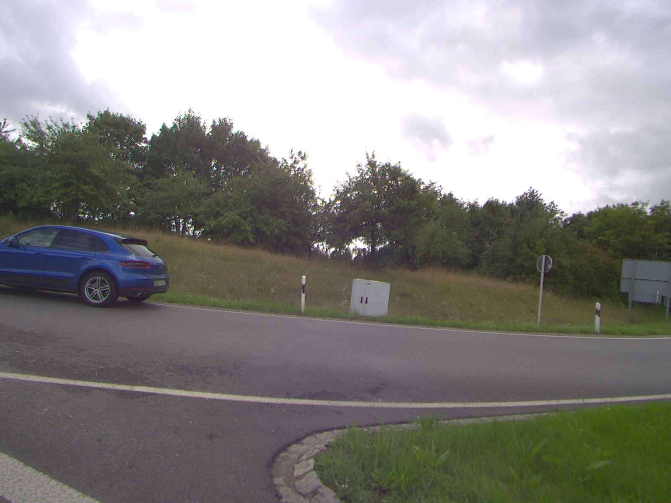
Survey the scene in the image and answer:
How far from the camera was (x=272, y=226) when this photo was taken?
25203 mm

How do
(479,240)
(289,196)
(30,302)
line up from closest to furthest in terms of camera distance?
(30,302), (289,196), (479,240)

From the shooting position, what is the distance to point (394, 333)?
32.0 feet

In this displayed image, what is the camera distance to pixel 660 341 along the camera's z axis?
14790mm

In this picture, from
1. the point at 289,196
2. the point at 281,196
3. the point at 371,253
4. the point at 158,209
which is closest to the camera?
the point at 371,253

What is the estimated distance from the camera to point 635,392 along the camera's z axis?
260 inches

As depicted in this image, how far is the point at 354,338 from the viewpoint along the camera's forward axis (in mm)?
8401

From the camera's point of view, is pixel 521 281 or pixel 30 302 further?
pixel 521 281

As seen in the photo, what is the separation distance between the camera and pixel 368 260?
76.5 feet

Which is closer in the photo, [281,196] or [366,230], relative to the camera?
[366,230]

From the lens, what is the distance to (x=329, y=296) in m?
16.7

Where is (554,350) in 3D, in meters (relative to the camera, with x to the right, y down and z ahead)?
(5.41, 2.35, 10.23)

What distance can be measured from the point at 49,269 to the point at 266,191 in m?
17.9

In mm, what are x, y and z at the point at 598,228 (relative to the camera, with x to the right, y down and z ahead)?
(24336, -2034, 38730)

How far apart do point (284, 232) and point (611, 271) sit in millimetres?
25437

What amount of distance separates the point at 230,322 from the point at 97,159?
22.4 m

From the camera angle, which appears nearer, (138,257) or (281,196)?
(138,257)

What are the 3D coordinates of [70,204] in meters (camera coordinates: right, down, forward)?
(-16.59, -2.83, 25.77)

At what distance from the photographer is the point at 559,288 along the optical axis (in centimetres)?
2761

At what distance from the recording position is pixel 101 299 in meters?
8.66

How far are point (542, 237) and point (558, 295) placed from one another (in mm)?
6048

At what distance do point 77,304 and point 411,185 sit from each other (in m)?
16.1

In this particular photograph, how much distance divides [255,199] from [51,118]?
1302cm
